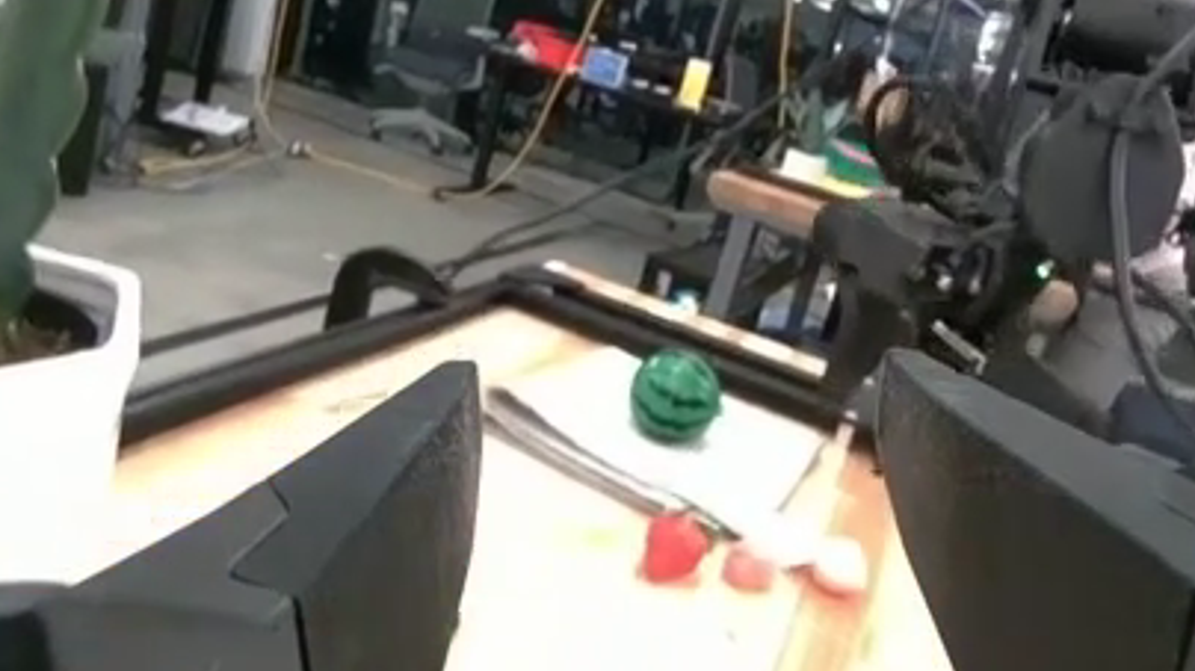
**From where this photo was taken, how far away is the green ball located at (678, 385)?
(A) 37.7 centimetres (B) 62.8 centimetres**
B

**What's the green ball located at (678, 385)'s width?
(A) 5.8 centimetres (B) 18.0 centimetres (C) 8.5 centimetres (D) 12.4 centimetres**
A

